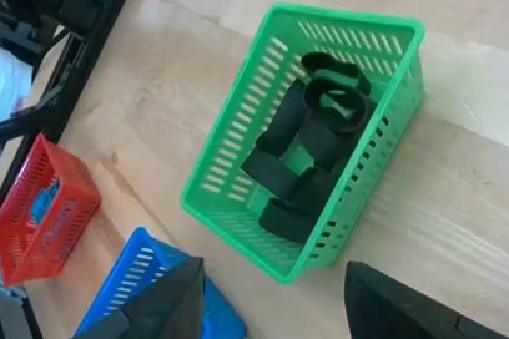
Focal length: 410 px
How far across, left or right, is the red basket near column 34, row 246 from the jaws?
A: 24 centimetres to the right
B: 24 centimetres to the left
B
How far is the red basket near column 34, row 246 from where the picture was taken?
A: 44 centimetres
B: 69 centimetres
C: 109 centimetres
D: 171 centimetres
A
In this wrist-cam shot, is the blue basket near column 222, row 335 on the left or the right side of the fingers?
A: left
B: right
A
What's the fingertip-to-target distance if the target is the green basket near column 369, row 40?
A: 10 centimetres
B: 18 centimetres
C: 5 centimetres
B
Estimate depth: the blue basket near column 222, row 335.
A: 6 centimetres
B: 27 centimetres
C: 13 centimetres
B
Self-check: in my camera frame, up or down to aim at the blue basket near column 222, row 335?
A: up
B: down
B
